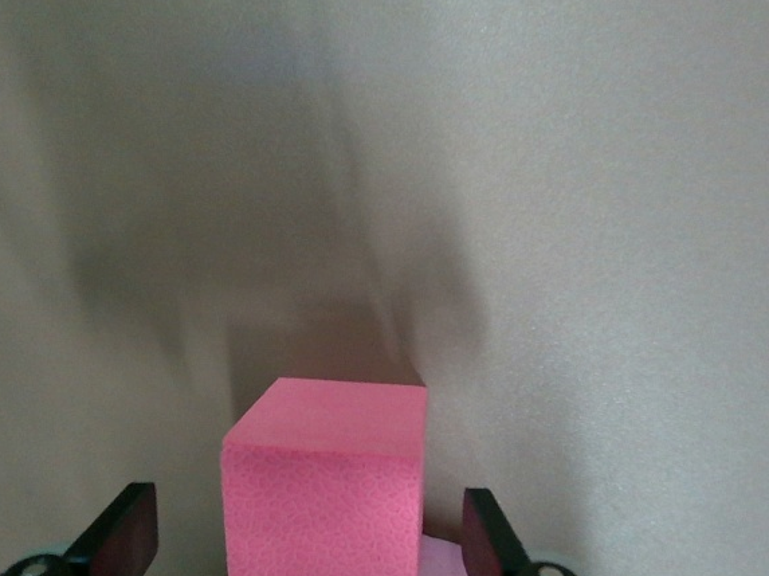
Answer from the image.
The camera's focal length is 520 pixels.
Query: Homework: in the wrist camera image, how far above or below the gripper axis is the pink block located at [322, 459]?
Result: Target offset 0.8 in up.
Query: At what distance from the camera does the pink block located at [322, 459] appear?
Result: It's roughly 6.0 in from the lens.
